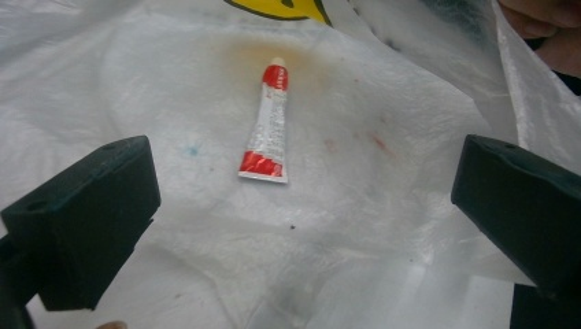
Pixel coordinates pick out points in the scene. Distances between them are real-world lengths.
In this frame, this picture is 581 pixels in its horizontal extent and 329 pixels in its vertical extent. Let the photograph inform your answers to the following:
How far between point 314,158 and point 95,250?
0.585ft

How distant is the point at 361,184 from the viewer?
22.0 cm

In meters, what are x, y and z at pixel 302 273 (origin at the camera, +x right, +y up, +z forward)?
(0.007, -0.063, 0.172)

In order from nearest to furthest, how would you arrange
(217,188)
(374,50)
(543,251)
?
(543,251)
(217,188)
(374,50)

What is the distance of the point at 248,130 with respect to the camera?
0.234 metres

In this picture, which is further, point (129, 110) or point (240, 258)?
point (129, 110)

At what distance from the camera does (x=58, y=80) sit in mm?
228

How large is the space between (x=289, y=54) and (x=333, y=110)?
9.1 cm

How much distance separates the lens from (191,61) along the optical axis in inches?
10.91

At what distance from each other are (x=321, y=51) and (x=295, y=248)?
0.232 meters

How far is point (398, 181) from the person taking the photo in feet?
0.744

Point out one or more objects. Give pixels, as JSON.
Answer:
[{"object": "crumpled clear plastic bag", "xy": [124, 82]}]

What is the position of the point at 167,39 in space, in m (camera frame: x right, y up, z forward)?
(-0.122, 0.124, 0.292)

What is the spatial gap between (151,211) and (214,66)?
0.227 m

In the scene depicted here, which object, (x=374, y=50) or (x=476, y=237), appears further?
(x=374, y=50)

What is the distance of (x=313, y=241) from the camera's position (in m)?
0.186

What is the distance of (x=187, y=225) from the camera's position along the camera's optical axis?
0.177 meters

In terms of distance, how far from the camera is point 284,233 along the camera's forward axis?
186 millimetres
